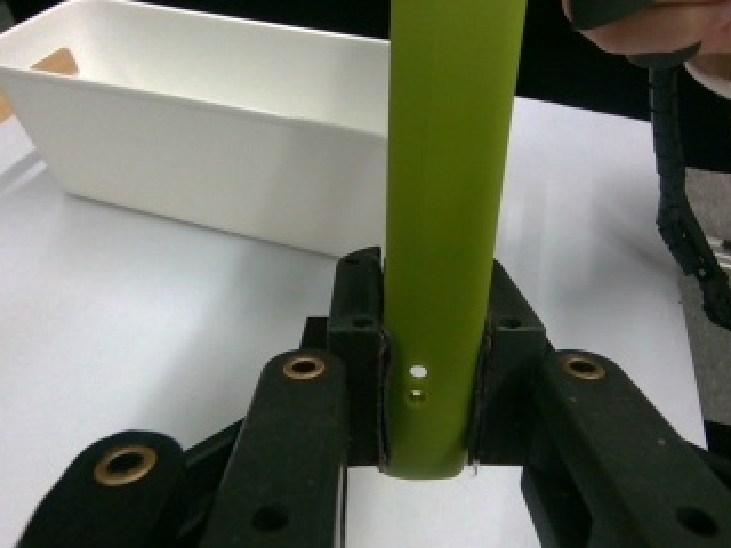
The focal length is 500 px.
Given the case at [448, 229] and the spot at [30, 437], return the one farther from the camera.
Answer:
The spot at [30, 437].
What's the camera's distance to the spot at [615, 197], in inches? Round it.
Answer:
Around 14 inches.
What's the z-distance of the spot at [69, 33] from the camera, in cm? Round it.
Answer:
Around 32 centimetres.
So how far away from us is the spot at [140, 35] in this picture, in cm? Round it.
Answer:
Around 32 centimetres.
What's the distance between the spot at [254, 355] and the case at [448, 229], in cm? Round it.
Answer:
Around 20 centimetres.
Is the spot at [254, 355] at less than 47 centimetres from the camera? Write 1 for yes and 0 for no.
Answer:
1
